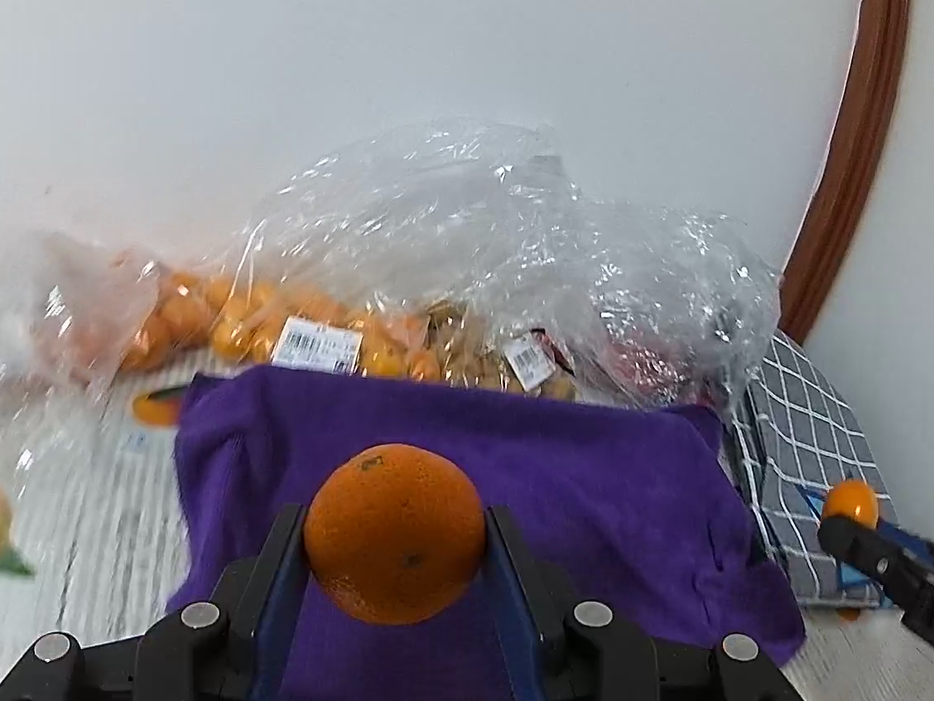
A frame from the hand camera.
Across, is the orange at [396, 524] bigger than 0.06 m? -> Nope
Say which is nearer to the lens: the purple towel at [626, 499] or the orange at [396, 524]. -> orange
